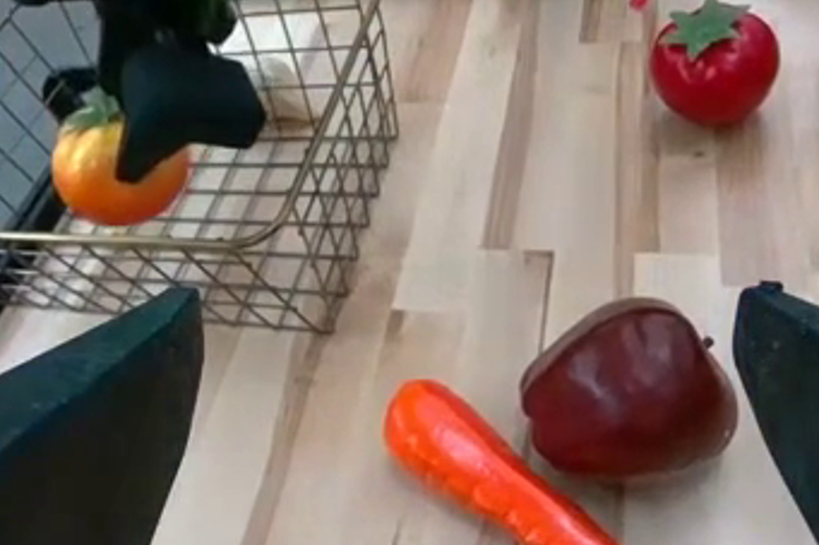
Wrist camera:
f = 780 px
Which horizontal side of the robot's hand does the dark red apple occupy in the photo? Right.
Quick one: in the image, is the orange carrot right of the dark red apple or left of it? Left.
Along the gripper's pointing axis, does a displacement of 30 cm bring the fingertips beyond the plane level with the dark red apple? Yes.
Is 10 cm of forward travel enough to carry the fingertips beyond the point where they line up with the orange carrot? No.
